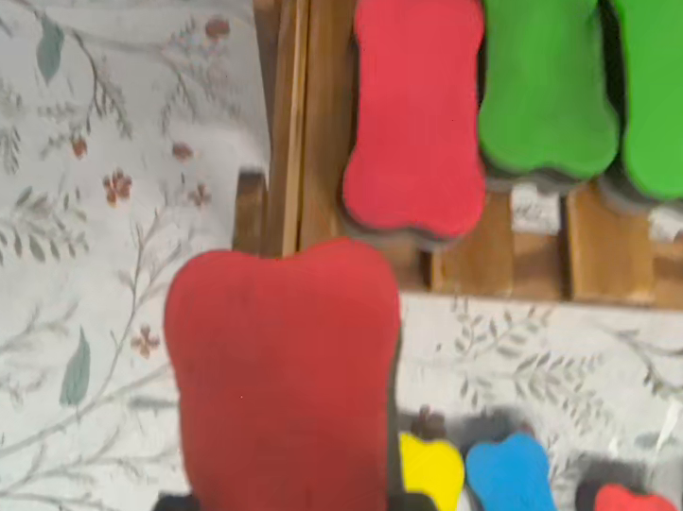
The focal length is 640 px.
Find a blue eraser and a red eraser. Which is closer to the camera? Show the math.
Blue eraser: at (510, 472), depth ≈ 28.5 cm
Red eraser: at (415, 185), depth ≈ 17.1 cm
Comparison: 17.1 < 28.5
Answer: red eraser
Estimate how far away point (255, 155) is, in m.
0.35
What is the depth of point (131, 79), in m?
0.36
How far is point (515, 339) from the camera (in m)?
0.32
